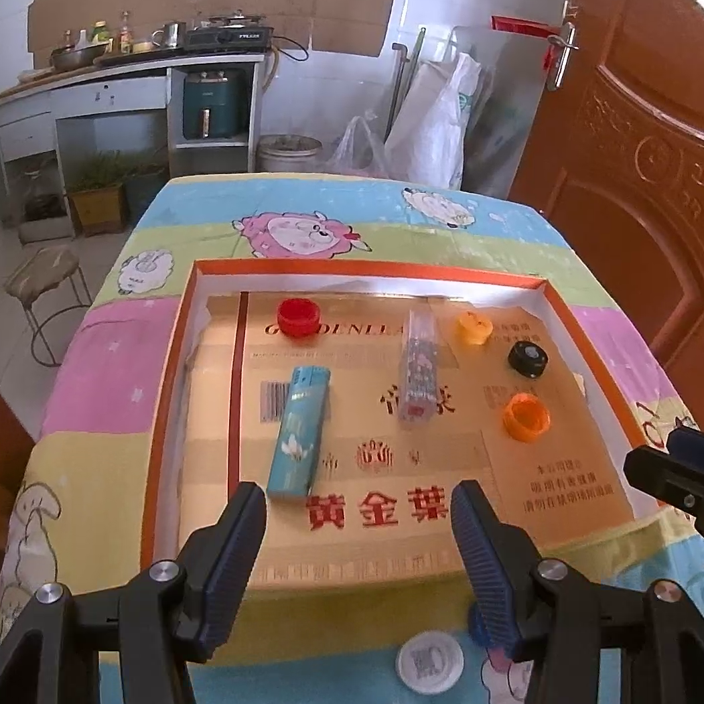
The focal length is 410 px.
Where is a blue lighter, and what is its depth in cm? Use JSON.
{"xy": [298, 431], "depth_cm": 21.5}
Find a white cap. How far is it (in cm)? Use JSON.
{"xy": [430, 662], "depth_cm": 15.3}
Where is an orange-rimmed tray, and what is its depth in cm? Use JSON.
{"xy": [167, 377], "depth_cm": 21.1}
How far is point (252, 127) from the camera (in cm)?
131.0
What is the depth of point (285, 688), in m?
0.143
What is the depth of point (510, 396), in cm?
27.1
